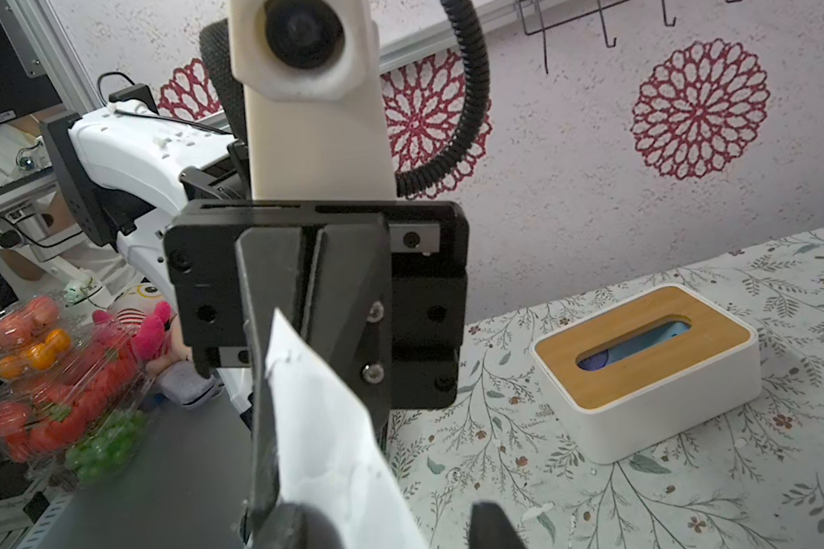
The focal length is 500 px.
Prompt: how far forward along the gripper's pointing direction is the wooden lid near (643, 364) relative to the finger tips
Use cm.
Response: 31.1

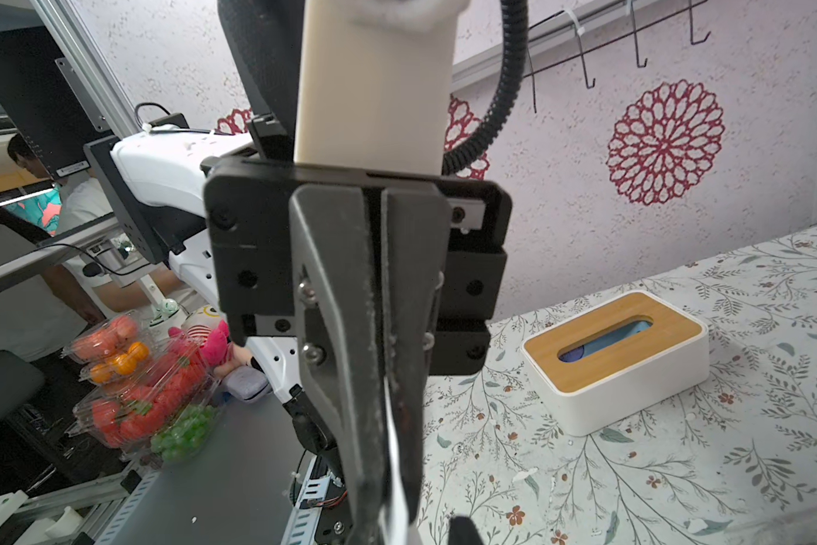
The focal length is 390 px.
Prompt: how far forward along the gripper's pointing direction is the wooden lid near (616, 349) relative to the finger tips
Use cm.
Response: 32.5

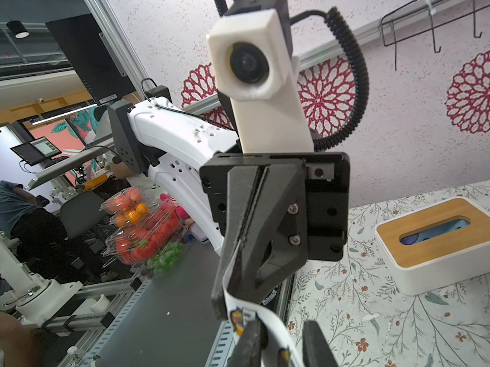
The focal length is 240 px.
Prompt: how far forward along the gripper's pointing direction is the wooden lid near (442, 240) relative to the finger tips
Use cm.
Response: 27.3

